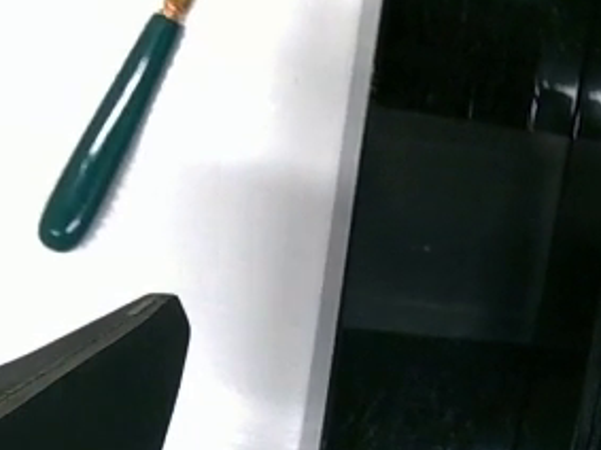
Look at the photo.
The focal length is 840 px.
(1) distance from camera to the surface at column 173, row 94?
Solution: 11.3 inches
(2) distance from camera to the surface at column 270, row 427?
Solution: 12.1 inches
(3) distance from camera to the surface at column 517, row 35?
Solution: 11.3 inches
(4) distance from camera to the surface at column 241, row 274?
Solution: 11.7 inches
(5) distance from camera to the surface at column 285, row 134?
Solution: 11.5 inches
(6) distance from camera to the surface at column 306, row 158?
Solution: 11.5 inches
